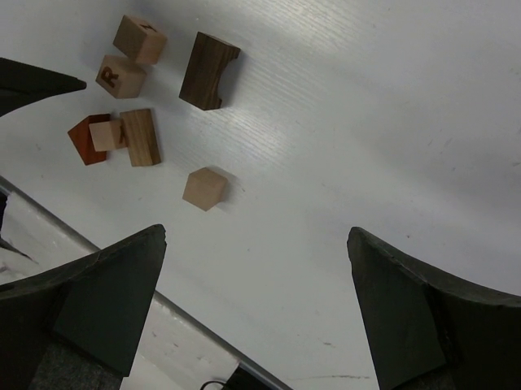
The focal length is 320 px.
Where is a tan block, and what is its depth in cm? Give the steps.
Location: (205, 187)
Endpoints: (188, 179), (222, 198)
Size in the image = √((222 − 188)² + (198 − 179)²) = 39 px
Physical size ≈ 4.1 cm
Depth = focal length × physical size / size in the image = 320 × 4.1 / 39 = 33.6 cm
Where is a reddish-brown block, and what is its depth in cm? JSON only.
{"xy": [80, 133], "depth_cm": 34.5}
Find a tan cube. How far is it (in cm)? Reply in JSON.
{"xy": [120, 76], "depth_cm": 30.6}
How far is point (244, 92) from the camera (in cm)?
29.9
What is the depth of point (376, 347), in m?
0.110
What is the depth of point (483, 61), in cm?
23.1
